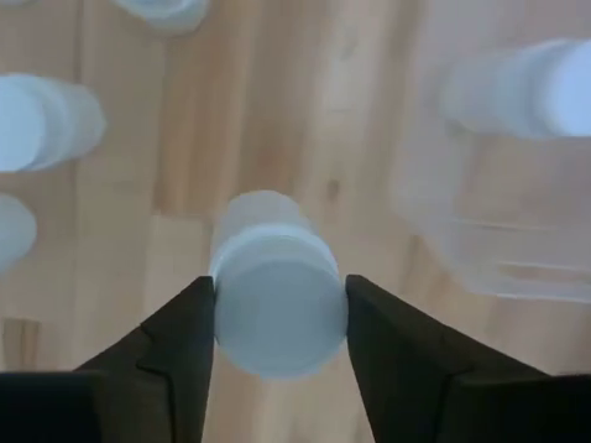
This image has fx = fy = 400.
Operator: Find: distance between gripper tips and the bottle. I need it in inches.
Robot: 0.4 in
